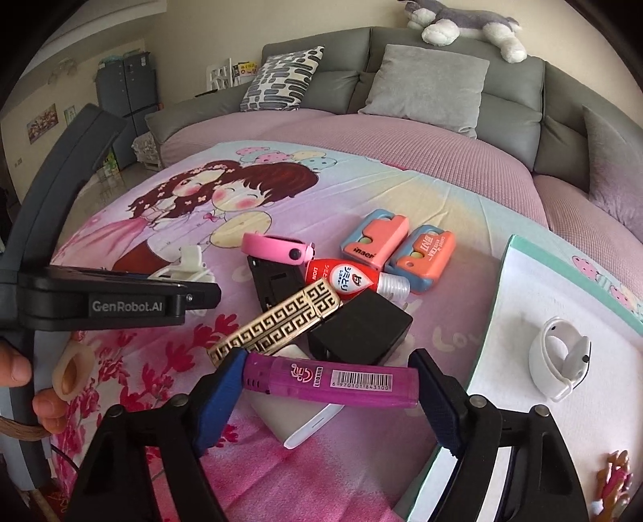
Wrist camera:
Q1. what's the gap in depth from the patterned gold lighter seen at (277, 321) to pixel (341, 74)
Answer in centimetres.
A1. Estimated 69.0cm.

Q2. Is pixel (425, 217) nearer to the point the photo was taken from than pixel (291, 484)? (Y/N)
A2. N

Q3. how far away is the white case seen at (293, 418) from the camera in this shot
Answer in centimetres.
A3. The depth is 10.3cm.

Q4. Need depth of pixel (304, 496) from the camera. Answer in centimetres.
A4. That's 9.0cm.

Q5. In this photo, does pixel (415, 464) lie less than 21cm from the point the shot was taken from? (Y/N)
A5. Y

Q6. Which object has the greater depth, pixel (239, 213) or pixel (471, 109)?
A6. Pixel (471, 109).

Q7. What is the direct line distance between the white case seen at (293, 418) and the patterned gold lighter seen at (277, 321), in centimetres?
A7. approx 5.2cm

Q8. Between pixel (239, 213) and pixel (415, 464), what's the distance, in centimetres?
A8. About 28.2cm, straight-line.

